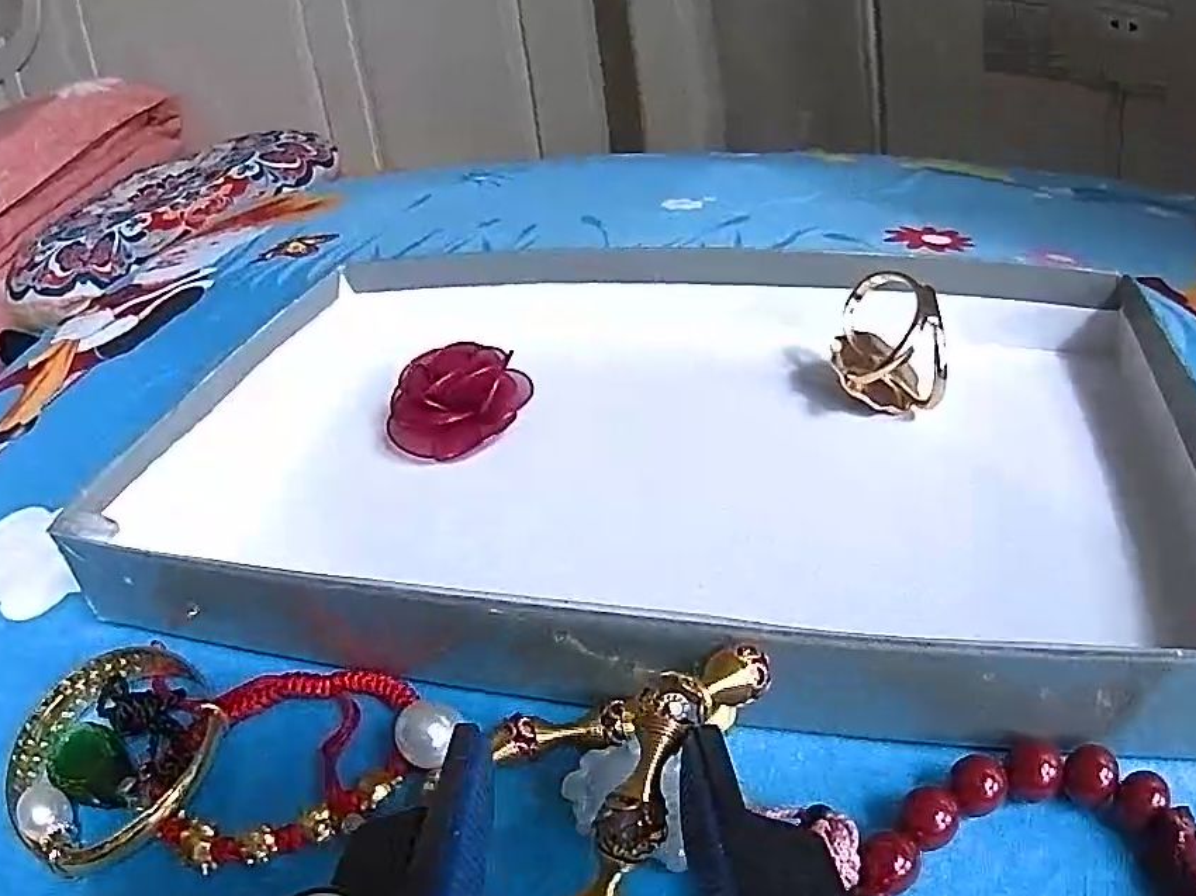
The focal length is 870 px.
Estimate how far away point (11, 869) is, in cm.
15.8
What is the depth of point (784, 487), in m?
0.222
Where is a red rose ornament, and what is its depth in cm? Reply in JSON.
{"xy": [457, 400], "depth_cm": 24.8}
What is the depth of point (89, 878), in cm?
15.6
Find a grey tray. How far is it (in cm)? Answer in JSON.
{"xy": [940, 689], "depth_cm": 14.4}
